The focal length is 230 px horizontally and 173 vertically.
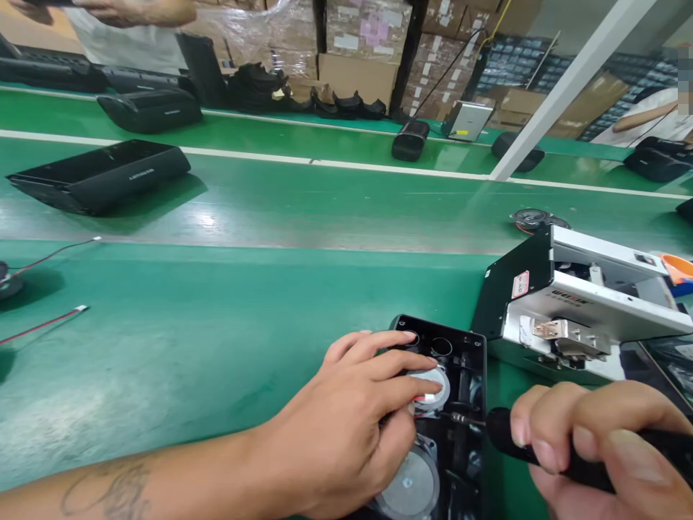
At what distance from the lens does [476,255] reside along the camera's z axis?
39.7 cm

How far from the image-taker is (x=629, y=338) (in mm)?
197

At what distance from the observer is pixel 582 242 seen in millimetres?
226

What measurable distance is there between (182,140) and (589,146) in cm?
233.7

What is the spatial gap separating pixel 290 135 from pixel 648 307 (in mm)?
1164

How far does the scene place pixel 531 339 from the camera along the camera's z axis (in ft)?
0.688

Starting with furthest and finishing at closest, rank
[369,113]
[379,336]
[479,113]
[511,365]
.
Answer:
[369,113] > [479,113] > [511,365] > [379,336]

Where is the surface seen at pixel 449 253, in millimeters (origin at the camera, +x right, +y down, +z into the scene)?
(191, -17, 399)

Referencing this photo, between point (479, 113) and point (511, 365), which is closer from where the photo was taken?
point (511, 365)

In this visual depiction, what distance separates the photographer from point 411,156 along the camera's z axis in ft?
2.262

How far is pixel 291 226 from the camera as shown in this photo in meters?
0.431

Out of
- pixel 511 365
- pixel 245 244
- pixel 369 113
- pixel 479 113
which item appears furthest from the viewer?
pixel 369 113

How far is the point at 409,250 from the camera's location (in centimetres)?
40.0

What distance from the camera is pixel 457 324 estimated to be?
298 mm

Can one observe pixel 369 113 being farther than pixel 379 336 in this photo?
Yes

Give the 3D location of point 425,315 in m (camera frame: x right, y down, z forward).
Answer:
(0.111, 0.103, 0.308)

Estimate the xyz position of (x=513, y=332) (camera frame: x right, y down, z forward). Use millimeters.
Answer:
(173, 100, 216)

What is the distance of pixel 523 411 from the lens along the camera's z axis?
0.126 m

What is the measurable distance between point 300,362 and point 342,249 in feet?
0.745

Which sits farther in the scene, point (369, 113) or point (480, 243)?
point (369, 113)

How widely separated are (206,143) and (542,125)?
1013mm

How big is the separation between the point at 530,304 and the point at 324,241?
0.321m

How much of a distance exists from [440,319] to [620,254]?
0.738 ft
